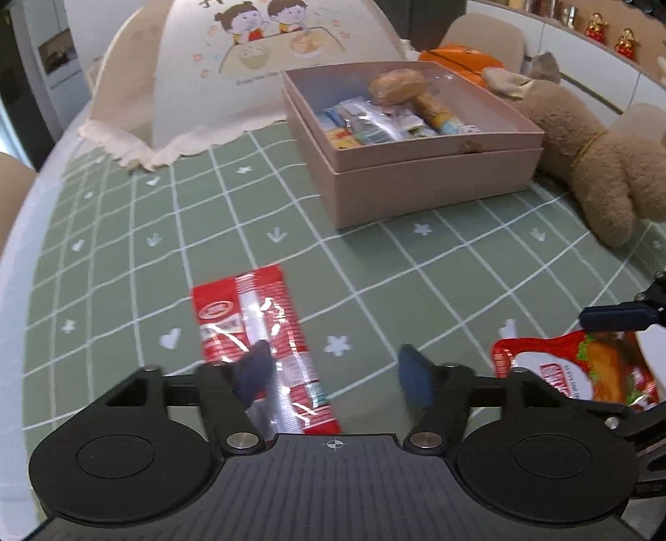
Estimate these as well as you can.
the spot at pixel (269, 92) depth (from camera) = 333 millimeters
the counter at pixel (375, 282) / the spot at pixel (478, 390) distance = 122 millimeters
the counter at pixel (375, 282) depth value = 200 millimeters
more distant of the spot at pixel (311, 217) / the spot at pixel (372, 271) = the spot at pixel (311, 217)
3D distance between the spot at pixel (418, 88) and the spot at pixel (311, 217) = 180 millimeters
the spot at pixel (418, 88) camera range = 268 millimeters
